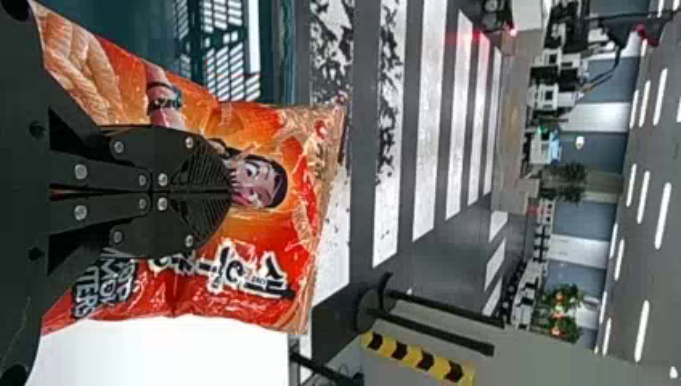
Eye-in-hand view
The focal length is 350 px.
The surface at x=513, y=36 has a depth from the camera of 5.5 meters.
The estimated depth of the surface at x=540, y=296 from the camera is 9.3 meters.
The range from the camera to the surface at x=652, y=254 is 6.8 meters.
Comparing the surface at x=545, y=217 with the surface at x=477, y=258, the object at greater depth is the surface at x=545, y=217.
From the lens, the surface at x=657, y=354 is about 5.6 meters away.
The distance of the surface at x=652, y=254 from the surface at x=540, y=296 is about 3.1 meters.
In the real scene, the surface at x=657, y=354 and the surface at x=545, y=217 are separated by 7.9 meters, point to point.
